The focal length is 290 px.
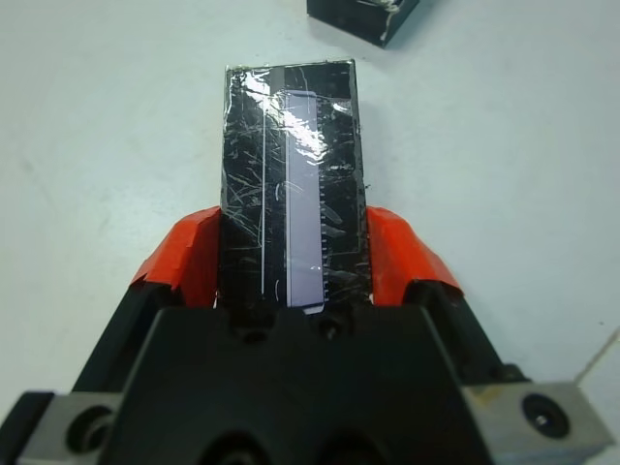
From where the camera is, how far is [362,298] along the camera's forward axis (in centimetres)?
10.2

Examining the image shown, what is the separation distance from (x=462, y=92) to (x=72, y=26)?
8.33 inches

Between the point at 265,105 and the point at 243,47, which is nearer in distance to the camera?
the point at 265,105

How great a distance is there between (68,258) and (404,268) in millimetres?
147

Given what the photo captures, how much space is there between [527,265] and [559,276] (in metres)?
0.01

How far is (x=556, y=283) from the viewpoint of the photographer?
11.6cm

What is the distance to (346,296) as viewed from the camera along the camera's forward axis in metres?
0.10

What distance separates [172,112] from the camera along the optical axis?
0.476ft

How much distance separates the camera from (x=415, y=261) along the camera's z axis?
0.08 meters

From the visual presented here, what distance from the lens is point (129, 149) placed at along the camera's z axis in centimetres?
14.3

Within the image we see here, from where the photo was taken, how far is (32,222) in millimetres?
140

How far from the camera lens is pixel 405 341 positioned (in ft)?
0.18

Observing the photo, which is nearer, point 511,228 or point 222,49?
point 511,228

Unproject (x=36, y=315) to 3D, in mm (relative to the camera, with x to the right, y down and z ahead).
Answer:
(-119, 33, 133)

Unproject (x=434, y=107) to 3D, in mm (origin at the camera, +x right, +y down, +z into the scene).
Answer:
(66, -64, 135)

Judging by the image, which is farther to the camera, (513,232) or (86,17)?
(86,17)

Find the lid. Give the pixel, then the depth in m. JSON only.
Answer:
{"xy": [292, 203], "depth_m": 0.111}

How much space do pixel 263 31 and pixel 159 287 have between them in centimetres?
14.5
